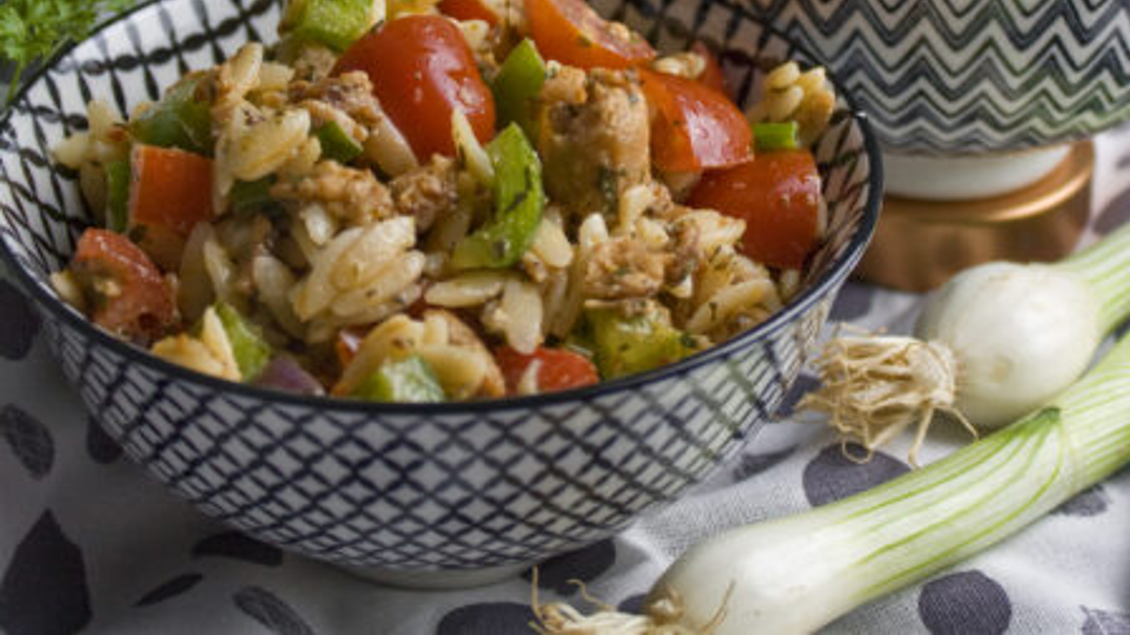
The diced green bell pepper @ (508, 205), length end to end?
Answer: roughly 2.2 cm
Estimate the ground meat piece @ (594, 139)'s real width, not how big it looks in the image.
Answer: roughly 1.7 cm
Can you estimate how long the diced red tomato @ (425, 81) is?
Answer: roughly 2.5 cm
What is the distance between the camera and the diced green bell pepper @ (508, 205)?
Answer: roughly 40.4 cm
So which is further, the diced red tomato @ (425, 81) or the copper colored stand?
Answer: the copper colored stand
